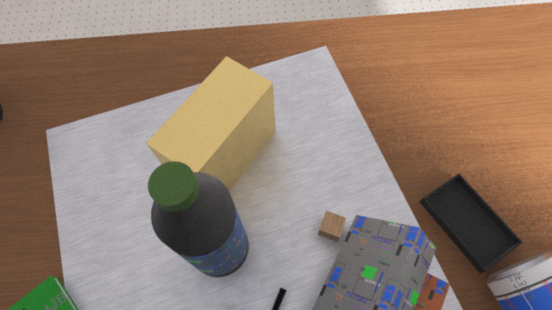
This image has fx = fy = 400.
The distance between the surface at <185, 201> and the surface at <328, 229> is 20.1 cm.
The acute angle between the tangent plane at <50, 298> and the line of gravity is 90°.
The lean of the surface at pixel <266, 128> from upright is 0°.
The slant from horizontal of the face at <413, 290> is 49°.
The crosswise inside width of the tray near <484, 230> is 4.9 cm.
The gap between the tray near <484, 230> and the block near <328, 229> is 9.0 cm.
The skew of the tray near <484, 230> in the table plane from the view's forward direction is 30°.
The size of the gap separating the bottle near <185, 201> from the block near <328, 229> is 7.5 cm.
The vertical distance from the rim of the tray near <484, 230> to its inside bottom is 1.2 cm.
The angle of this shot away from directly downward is 25°.
